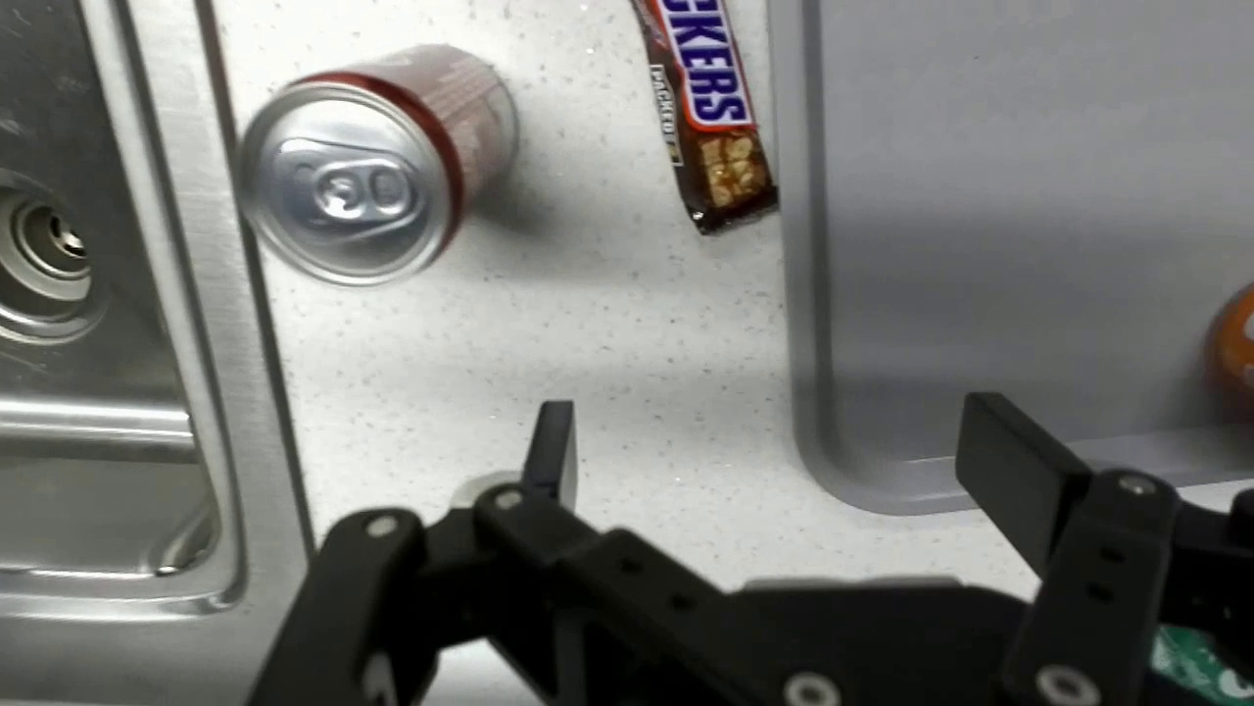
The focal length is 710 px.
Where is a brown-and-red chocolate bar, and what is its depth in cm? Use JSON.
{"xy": [694, 60], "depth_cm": 24.0}
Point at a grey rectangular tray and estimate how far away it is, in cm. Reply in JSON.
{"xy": [1016, 133], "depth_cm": 27.2}
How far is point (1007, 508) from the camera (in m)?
0.140
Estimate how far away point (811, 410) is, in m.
0.312
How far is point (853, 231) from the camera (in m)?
0.290
